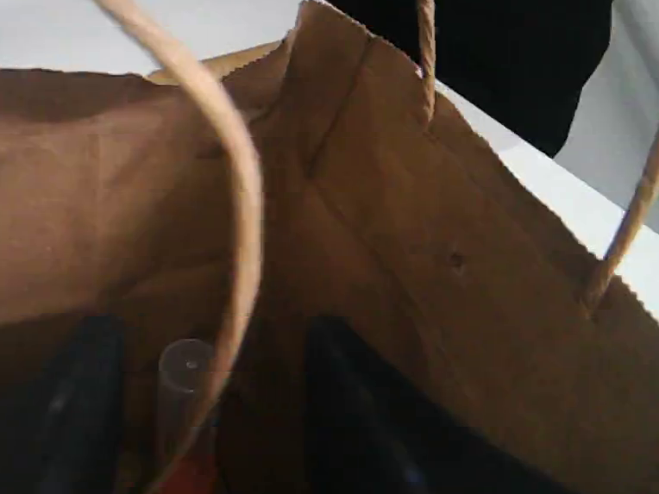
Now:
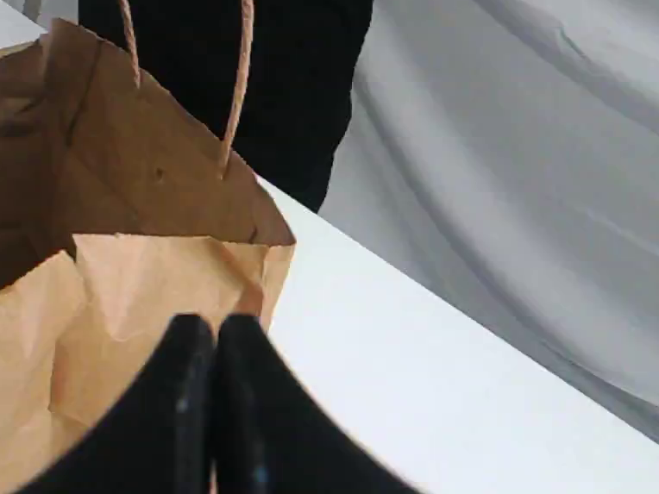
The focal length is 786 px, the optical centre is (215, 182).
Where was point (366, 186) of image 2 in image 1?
[617, 120]
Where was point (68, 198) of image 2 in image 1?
[307, 244]
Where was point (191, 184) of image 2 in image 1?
[521, 293]
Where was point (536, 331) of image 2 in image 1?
out of view
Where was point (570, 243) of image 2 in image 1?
out of view
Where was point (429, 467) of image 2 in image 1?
out of view
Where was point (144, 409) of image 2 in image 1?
on the gripper
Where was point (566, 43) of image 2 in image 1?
out of view
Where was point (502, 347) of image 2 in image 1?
out of view
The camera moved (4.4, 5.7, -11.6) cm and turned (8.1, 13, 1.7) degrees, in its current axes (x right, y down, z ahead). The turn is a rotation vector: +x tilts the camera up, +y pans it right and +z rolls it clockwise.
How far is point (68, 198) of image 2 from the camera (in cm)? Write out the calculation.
In image 1: (307, 244)
Lens distortion: small
Without the rotation = (307, 244) rotated by (-8.1, -13, -1.7) degrees = (131, 358)
Shift in y = 358 - 198 = 160 px
Pixels from centre = 358 - 182 = 176 px
Depth = (focal length · move down - pixels from centre · move ahead) / shift = (786 · 5.7 - 176 · (-11.6)) / 160 = (4480.2 - (-2041.6)) / 160 = 6521.8 / 160 = 40.8 cm
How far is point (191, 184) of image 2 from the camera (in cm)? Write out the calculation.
In image 1: (521, 293)
Lens distortion: small
Without the rotation = (521, 293) rotated by (-8.1, -13, -1.7) degrees = (339, 393)
Shift in y = 393 - 184 = 209 px
Pixels from centre = 393 - 182 = 211 px
Depth = (focal length · move down - pixels from centre · move ahead) / shift = (786 · 5.7 - 211 · (-11.6)) / 209 = (4480.2 - (-2447.6)) / 209 = 6927.8 / 209 = 33.1 cm
